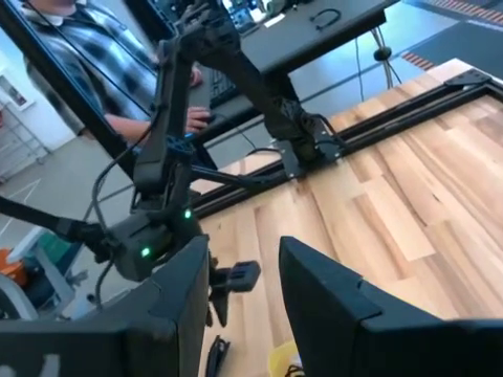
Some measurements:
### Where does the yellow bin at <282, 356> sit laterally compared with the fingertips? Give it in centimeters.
8 centimetres right

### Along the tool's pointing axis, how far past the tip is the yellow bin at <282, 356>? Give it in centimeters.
27 centimetres

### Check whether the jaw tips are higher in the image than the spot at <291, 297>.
yes

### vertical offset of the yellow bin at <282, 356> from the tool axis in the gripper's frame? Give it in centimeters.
33 centimetres down

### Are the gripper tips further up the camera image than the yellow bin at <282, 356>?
yes

